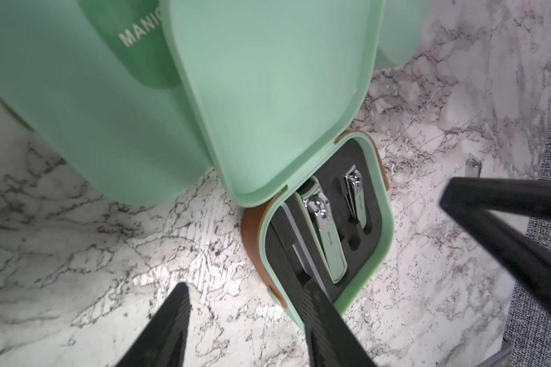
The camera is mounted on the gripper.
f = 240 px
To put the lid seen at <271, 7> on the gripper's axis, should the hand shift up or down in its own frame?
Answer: up
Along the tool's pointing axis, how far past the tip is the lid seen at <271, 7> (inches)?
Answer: 1.1 in
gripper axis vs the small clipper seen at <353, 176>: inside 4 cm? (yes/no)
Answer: no
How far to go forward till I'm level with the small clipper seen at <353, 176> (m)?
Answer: 0.078 m
